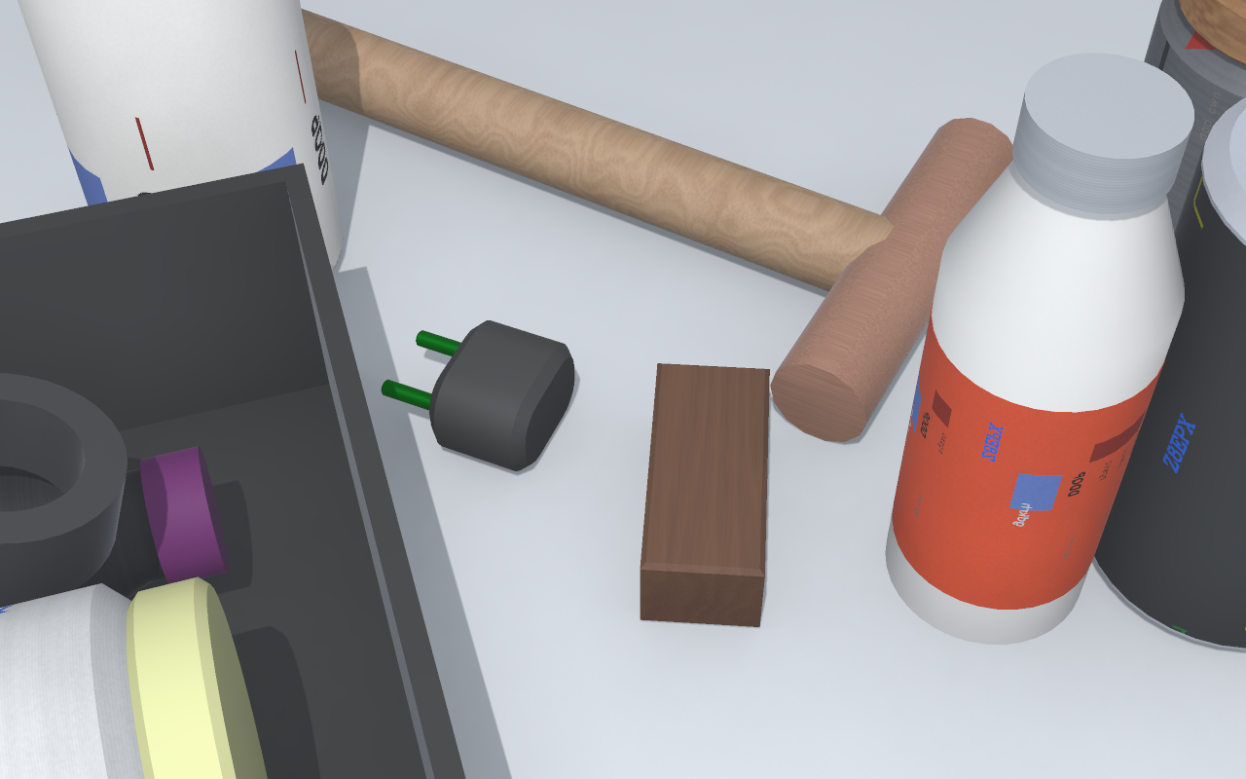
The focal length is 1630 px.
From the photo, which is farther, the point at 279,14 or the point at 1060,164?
the point at 279,14

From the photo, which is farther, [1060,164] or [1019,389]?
[1019,389]

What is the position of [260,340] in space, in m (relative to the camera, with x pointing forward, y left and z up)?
(0.417, 0.093, 0.013)

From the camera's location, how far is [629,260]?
1.544 ft

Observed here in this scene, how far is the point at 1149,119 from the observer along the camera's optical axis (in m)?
0.290

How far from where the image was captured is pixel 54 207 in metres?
0.487

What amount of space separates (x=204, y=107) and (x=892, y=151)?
21.4cm

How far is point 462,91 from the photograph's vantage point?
0.483 m

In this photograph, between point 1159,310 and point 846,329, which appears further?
point 846,329

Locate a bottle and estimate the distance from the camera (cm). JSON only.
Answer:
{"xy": [1042, 353], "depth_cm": 31.1}

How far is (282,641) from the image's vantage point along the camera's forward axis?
0.383m

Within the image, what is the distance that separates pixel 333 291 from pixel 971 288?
0.138 meters

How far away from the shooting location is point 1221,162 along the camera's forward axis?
1.034 feet

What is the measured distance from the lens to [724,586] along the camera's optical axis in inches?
14.77

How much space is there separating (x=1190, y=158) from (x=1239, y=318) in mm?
101

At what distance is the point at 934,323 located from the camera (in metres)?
0.335

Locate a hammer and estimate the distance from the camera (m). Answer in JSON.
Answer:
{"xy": [703, 205], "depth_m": 0.456}

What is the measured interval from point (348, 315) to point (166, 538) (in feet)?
0.373

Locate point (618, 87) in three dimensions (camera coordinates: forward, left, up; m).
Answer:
(0.523, 0.001, 0.097)
